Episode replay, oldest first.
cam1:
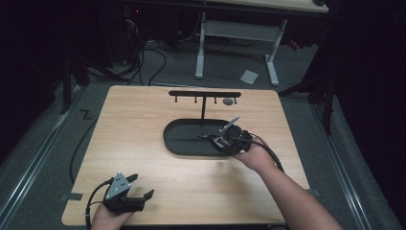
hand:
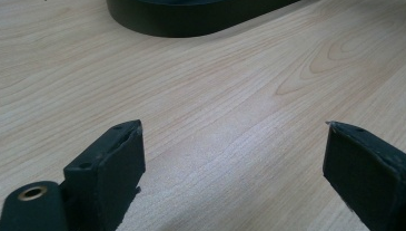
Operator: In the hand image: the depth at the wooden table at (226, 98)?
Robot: Relative to the camera, the wooden table at (226, 98) sits at a depth of 18.0 centimeters.
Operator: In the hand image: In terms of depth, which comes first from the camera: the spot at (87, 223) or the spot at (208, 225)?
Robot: Of the spot at (87, 223) and the spot at (208, 225), the lower depth value goes to the spot at (87, 223).
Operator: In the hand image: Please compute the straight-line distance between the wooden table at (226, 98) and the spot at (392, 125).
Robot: Taking depth into account, the wooden table at (226, 98) and the spot at (392, 125) are 12.0 centimeters apart.
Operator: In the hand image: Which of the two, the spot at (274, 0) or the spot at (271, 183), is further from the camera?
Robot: Given the spot at (274, 0) and the spot at (271, 183), the farther one from the lens is the spot at (274, 0).
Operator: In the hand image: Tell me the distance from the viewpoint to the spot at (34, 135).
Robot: The spot at (34, 135) has a depth from the camera of 15.4 centimeters.
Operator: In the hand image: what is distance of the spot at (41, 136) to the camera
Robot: The spot at (41, 136) has a depth from the camera of 15.4 centimeters.
